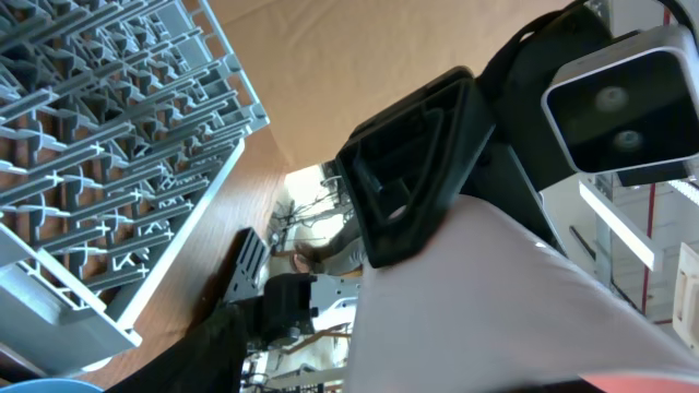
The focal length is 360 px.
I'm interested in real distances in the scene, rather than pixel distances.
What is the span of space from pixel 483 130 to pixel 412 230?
0.207 ft

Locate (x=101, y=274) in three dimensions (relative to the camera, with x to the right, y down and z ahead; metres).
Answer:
(-0.253, 0.078, 0.354)

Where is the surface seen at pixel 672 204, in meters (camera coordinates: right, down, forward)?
(2.797, 0.069, 3.067)

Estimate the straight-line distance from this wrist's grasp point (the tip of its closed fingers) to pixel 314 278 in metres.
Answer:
0.406

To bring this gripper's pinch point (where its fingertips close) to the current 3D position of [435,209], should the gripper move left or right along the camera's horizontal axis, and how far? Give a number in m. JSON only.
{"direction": "right", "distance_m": 0.024}

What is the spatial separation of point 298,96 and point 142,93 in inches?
16.77

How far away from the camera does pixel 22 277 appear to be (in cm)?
25.3

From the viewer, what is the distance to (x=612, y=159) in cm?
13.9

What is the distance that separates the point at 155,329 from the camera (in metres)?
0.429

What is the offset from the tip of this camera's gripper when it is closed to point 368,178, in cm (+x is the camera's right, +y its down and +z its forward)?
(0.7, -4.1, 4.0)

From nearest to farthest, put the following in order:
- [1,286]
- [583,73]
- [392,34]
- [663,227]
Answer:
1. [583,73]
2. [1,286]
3. [392,34]
4. [663,227]

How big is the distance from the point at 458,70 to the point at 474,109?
0.020 m

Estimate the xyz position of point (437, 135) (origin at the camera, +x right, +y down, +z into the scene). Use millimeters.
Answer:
(28, -20, 116)

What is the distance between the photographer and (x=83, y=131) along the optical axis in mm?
401

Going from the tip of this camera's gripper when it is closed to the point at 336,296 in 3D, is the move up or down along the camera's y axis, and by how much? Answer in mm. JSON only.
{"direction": "down", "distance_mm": 100}

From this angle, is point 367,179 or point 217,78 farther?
point 217,78

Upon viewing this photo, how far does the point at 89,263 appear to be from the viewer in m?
0.362

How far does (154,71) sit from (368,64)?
468 mm

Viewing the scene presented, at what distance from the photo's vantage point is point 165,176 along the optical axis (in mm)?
494

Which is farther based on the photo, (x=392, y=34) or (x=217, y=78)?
(x=392, y=34)

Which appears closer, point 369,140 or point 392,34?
point 369,140

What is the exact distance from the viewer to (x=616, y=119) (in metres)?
0.132

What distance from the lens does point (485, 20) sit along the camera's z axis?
0.778 meters

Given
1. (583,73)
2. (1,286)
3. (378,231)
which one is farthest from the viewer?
(1,286)

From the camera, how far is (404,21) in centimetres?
78.2

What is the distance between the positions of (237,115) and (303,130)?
27.9 centimetres

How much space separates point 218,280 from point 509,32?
789 mm
